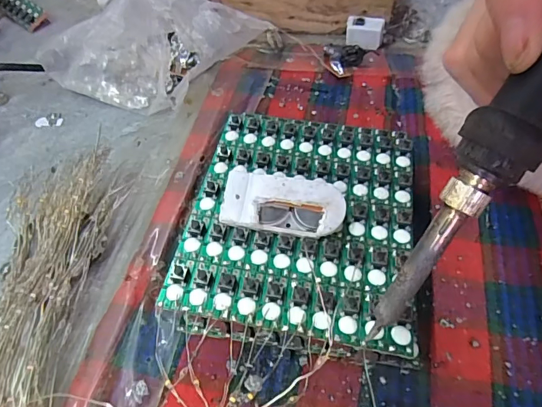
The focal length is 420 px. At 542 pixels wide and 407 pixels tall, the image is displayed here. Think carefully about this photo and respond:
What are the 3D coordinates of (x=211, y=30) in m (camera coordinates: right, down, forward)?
(-0.037, -0.108, 0.265)

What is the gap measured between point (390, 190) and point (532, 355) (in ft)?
0.292

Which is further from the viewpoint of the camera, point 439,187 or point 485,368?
point 439,187

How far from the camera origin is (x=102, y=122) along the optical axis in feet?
0.900

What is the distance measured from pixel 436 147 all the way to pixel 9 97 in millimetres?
282

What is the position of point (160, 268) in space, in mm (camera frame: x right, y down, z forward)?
(-52, 31, 200)

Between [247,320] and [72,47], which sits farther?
[72,47]

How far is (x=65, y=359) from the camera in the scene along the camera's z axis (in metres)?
0.180

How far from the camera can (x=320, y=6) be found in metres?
0.317

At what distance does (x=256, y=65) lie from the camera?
30.3cm

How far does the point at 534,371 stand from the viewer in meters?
0.171

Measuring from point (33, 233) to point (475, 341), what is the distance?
0.207m

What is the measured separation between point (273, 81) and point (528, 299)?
19.9 cm

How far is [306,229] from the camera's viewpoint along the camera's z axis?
0.175 metres

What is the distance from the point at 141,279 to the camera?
0.195 metres

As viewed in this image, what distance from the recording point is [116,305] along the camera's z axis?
0.615 ft

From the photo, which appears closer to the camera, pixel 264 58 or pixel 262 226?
pixel 262 226

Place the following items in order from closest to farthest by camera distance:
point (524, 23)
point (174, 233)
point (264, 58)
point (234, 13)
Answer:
point (524, 23) < point (174, 233) < point (234, 13) < point (264, 58)

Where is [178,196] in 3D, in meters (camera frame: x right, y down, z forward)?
(-0.050, -0.004, 0.226)

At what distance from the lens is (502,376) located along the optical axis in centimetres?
17.0

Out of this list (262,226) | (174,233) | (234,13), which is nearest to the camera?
(262,226)

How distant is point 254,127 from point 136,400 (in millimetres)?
133

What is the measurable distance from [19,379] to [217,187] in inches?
4.16
